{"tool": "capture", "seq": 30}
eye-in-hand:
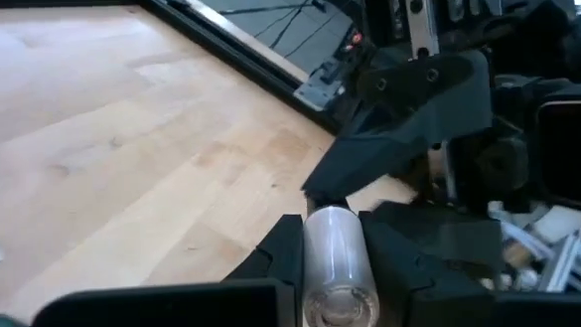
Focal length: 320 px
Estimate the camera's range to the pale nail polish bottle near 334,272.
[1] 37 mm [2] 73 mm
[2] 73 mm
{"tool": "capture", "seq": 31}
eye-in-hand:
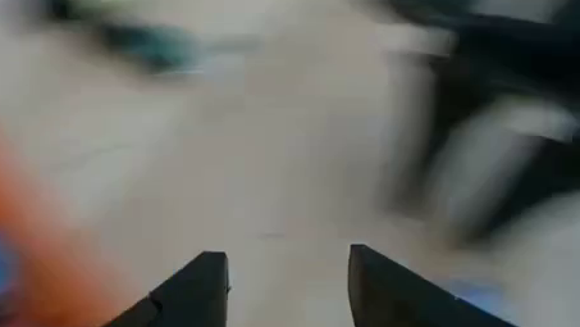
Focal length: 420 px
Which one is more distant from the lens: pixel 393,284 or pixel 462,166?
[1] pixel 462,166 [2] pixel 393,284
[1] pixel 462,166
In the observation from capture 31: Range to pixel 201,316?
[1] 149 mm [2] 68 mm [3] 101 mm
[2] 68 mm
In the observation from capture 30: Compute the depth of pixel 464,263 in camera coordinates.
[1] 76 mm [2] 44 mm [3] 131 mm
[3] 131 mm
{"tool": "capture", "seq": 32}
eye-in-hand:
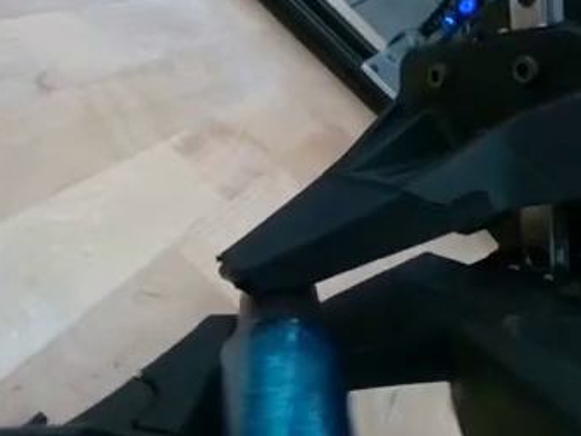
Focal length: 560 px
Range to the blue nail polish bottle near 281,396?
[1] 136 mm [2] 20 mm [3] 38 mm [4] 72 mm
[4] 72 mm
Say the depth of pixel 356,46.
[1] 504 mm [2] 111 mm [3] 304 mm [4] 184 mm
[1] 504 mm
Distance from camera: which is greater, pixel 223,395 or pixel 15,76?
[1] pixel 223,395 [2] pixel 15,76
[2] pixel 15,76
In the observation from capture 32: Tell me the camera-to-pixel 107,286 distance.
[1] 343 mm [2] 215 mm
[2] 215 mm
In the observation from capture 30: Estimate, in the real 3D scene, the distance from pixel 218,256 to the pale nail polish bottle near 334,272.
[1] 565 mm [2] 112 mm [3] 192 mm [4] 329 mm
[3] 192 mm
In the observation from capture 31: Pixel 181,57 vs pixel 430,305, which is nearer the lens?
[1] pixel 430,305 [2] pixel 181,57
[1] pixel 430,305
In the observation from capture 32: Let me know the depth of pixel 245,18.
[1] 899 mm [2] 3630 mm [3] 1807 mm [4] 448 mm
[4] 448 mm
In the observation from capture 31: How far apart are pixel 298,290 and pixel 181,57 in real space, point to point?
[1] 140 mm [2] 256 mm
[1] 140 mm
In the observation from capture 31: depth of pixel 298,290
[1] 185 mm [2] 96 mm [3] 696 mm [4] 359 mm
[1] 185 mm
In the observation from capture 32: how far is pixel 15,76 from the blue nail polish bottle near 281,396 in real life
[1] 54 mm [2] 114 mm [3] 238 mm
[3] 238 mm
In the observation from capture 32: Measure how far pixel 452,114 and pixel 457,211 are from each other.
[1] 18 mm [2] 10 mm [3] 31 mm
[3] 31 mm
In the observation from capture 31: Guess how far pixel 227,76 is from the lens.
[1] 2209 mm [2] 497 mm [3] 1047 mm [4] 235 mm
[4] 235 mm
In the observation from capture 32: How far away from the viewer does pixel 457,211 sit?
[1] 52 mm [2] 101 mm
[2] 101 mm
